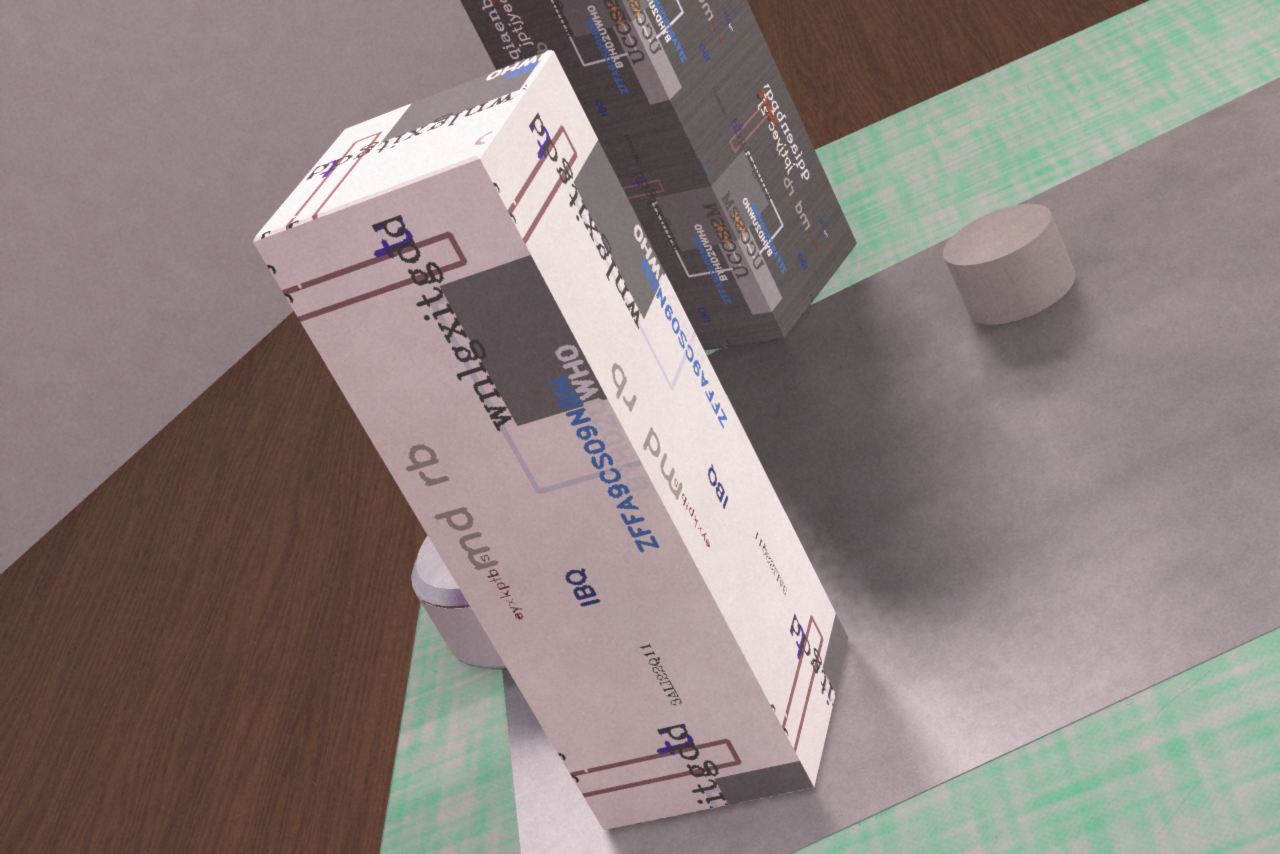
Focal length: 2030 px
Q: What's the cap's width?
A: 4.0 centimeters
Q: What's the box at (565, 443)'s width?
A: 9.2 centimeters
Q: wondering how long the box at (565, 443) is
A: 20.9 centimeters
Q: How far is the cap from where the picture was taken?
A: 71.9 centimeters
